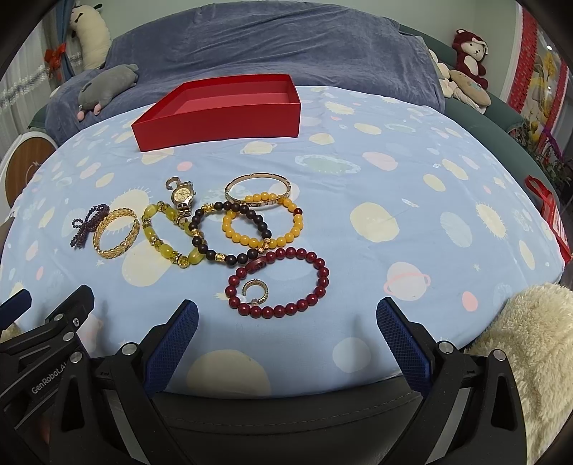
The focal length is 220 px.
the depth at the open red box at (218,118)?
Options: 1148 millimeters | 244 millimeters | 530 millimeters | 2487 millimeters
244 millimeters
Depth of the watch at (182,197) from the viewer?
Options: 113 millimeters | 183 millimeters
183 millimeters
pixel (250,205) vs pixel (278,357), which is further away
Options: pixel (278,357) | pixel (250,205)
pixel (250,205)
